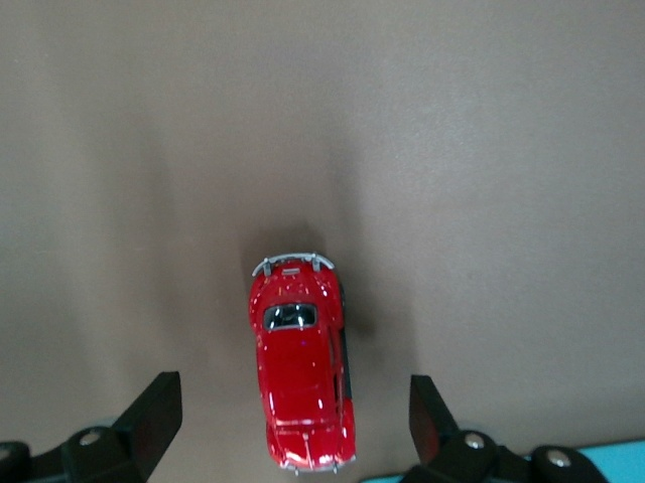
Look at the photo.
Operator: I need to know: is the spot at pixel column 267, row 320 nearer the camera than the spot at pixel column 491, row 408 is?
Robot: Yes.
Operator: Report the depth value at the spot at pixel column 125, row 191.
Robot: 8.0 inches.
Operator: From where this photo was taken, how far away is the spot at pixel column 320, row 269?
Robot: 7.5 inches.
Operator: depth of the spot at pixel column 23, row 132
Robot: 7.9 inches.
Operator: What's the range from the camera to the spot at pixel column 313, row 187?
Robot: 7.7 inches.
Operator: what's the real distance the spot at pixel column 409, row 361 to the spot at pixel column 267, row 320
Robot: 3.3 inches.
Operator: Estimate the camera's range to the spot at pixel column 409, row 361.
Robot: 8.1 inches.
